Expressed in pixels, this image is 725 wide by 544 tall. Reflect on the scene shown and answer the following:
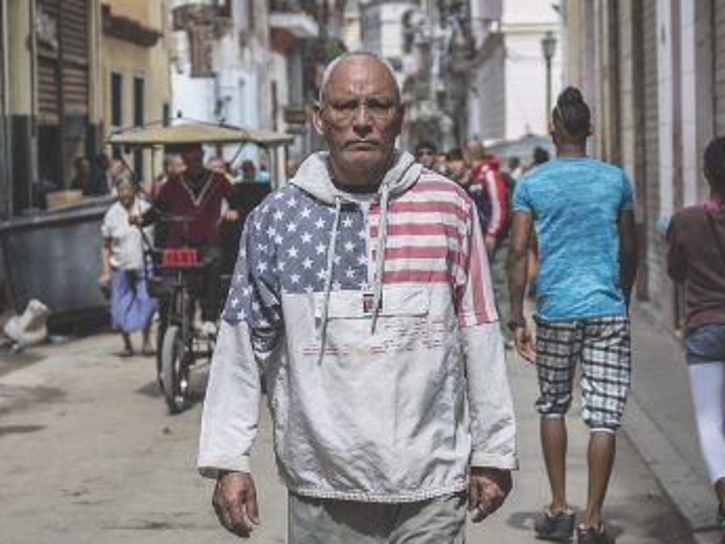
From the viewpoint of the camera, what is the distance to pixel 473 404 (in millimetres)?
4393

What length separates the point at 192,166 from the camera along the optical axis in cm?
1341

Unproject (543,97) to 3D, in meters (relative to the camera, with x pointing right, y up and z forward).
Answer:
(4.75, 4.59, 50.63)

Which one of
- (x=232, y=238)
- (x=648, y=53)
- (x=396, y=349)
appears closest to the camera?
(x=396, y=349)

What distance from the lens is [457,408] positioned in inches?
172

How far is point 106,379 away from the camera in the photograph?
14.6 metres

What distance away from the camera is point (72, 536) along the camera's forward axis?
819 cm

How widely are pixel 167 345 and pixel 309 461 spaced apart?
8.27 meters

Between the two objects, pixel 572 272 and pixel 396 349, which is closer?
pixel 396 349

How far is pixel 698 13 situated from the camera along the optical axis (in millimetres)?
16425

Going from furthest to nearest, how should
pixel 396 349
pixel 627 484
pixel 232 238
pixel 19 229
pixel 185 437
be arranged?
1. pixel 19 229
2. pixel 232 238
3. pixel 185 437
4. pixel 627 484
5. pixel 396 349

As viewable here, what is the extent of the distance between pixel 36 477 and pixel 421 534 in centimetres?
588

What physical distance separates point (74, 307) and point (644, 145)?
280 inches

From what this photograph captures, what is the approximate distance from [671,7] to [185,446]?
8.86 m

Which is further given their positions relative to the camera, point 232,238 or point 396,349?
point 232,238

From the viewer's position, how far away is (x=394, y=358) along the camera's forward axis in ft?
14.0

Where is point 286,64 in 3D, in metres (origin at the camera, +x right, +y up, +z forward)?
(-2.37, 6.53, 60.21)

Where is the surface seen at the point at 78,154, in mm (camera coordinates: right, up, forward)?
(-3859, 1597, 26044)

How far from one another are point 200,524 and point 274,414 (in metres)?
4.04

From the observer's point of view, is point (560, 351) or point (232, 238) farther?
point (232, 238)

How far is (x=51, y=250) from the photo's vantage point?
1800cm

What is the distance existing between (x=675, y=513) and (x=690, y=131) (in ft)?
29.0

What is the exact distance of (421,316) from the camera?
4280 millimetres
